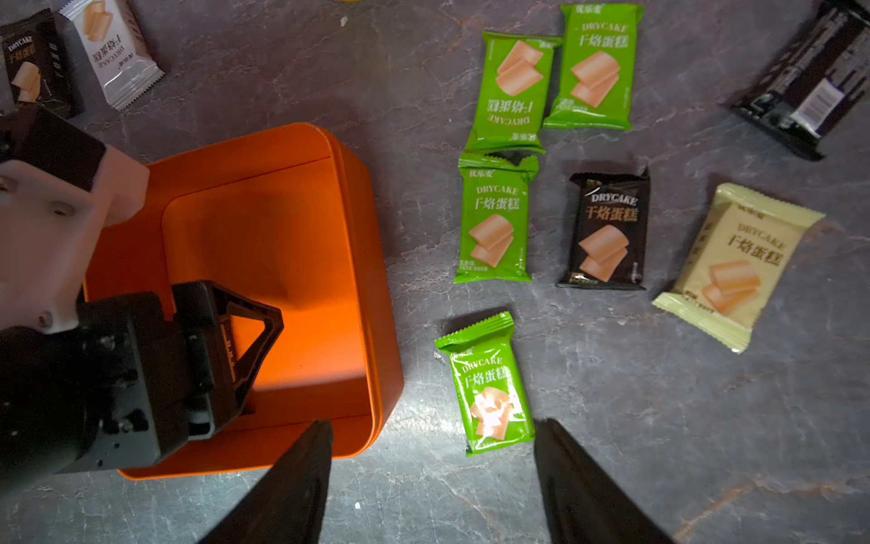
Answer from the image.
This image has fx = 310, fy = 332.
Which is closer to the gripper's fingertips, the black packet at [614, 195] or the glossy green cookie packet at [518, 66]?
black packet
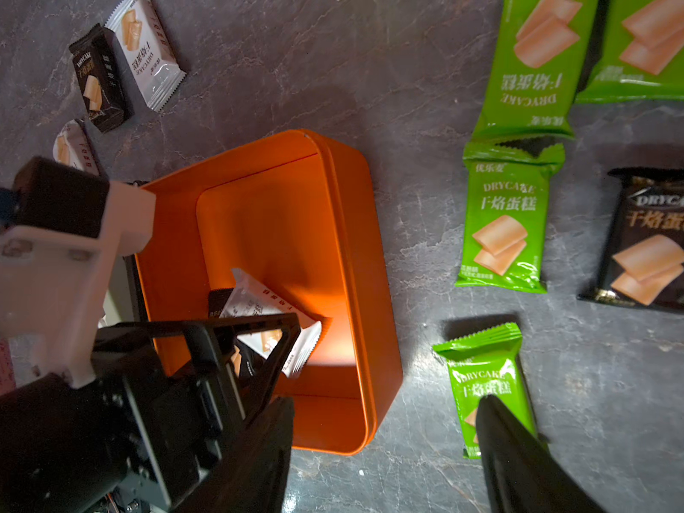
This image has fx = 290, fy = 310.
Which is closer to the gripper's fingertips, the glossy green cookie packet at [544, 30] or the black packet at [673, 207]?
black packet
